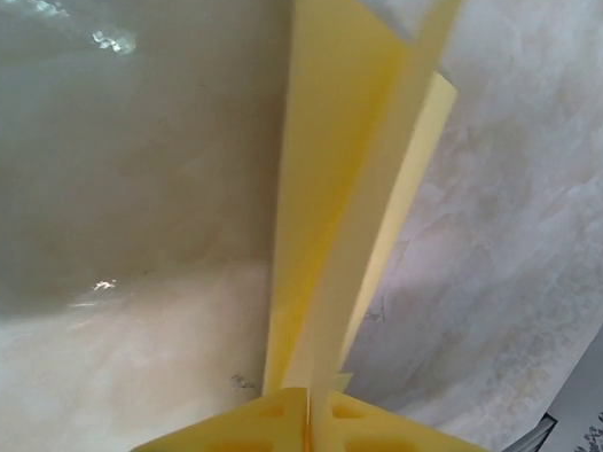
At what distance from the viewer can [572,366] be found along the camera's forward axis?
1.570 feet

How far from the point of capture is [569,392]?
0.584 meters

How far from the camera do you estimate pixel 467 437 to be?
1.122 feet

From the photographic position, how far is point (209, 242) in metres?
0.107

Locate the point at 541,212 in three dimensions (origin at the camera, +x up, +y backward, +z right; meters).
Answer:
(0.007, -0.224, 0.121)

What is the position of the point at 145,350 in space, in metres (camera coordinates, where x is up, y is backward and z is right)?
(-0.031, -0.110, -0.038)

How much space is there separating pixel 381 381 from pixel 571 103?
5.69 inches

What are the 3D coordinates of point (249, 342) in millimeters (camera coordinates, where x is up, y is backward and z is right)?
(-34, -132, -15)

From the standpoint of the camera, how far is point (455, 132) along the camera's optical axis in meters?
0.148

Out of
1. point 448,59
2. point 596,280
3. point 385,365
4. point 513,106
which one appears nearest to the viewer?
point 448,59

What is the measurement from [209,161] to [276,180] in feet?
0.064

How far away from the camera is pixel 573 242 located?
0.280 m

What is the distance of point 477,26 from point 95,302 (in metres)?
0.125

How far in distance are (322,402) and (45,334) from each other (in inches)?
2.31

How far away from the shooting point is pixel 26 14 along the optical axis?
0.223ft

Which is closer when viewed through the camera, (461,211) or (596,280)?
(461,211)

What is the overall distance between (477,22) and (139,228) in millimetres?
109

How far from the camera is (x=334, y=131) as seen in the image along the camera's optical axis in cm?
11.3

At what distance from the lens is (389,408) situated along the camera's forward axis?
22.0cm

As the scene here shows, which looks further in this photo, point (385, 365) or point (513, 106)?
point (385, 365)

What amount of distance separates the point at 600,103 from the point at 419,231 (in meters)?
0.122

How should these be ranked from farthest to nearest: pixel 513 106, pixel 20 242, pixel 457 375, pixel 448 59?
pixel 457 375, pixel 513 106, pixel 448 59, pixel 20 242

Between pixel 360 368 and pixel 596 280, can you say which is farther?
pixel 596 280
